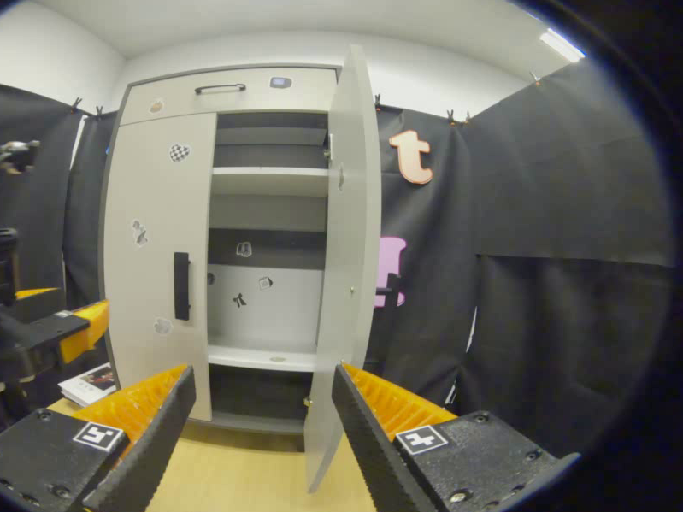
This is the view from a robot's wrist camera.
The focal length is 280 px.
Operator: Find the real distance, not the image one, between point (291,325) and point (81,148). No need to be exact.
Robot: 45 centimeters
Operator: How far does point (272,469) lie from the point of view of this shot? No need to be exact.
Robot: 19 centimeters
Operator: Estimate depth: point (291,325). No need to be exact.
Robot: 30 centimeters
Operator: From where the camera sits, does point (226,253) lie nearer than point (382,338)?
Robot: yep
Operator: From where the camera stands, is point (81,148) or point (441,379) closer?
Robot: point (81,148)
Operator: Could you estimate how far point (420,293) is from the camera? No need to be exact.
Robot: 42 centimeters
